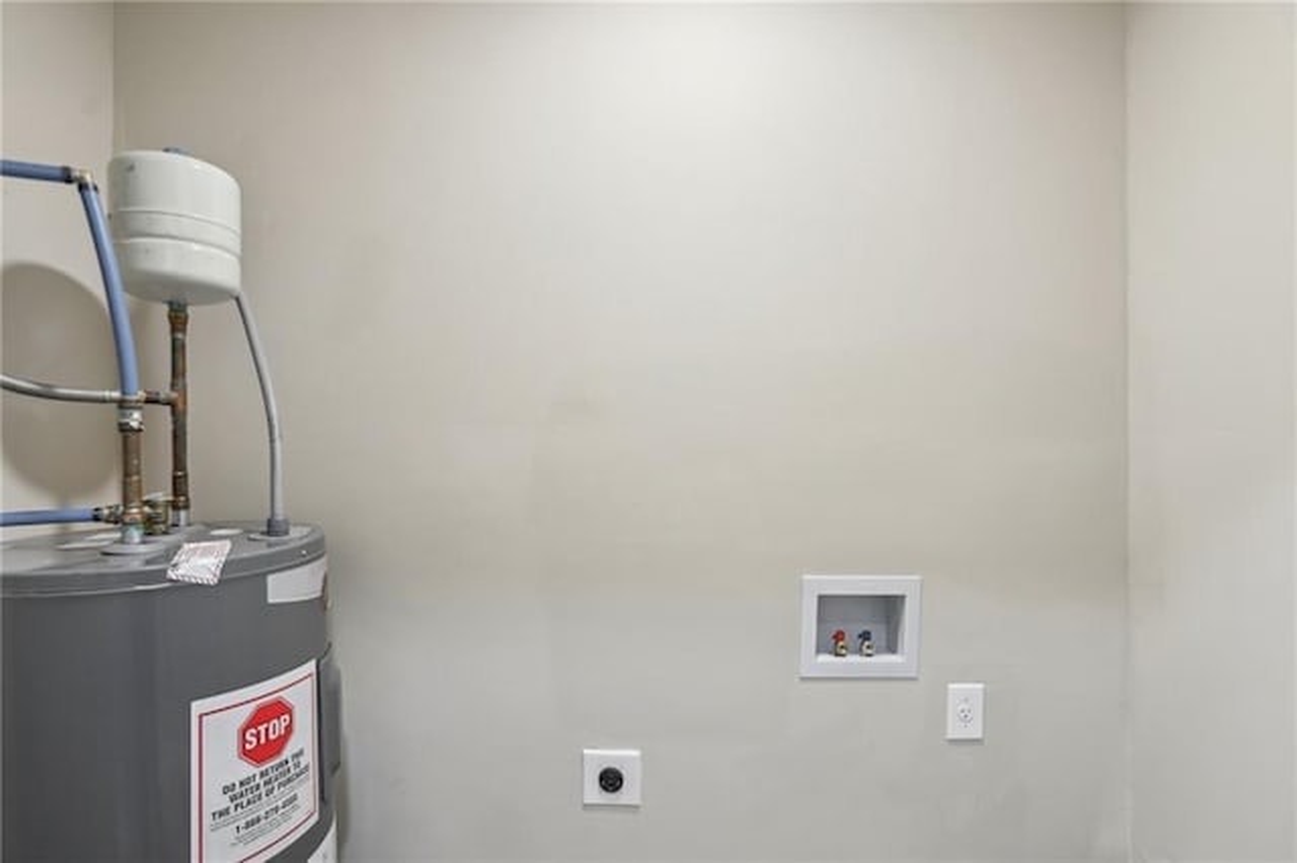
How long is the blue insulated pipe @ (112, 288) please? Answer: 30.4 centimeters.
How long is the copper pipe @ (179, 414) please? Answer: 37.4 centimeters.
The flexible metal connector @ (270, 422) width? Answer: 2.0 centimeters.
